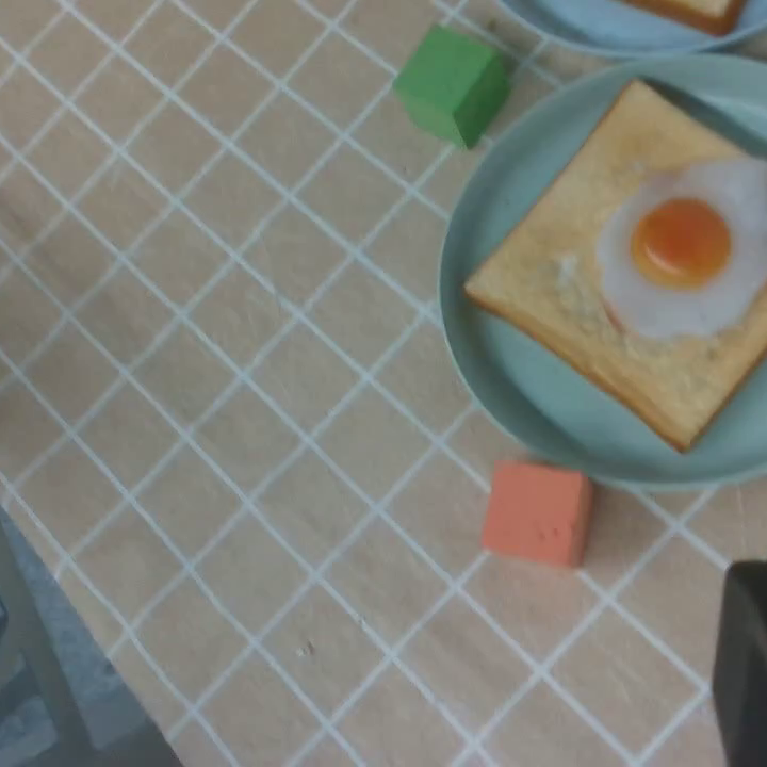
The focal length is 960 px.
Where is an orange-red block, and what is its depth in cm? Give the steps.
Location: (541, 493)
Edges: (487, 504), (587, 522)
Span in the image = sqrt((587 - 487)^2 + (522 - 504)^2) = 102 px
Actual span: about 3.8 cm
Distance from the camera = focal length * actual span / span in the image = 960 * 3.8 / 102 = 35.8 cm
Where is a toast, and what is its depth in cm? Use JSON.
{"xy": [674, 376], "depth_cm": 38.0}
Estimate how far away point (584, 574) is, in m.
0.388
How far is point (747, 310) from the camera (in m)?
0.376
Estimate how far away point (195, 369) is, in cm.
46.4
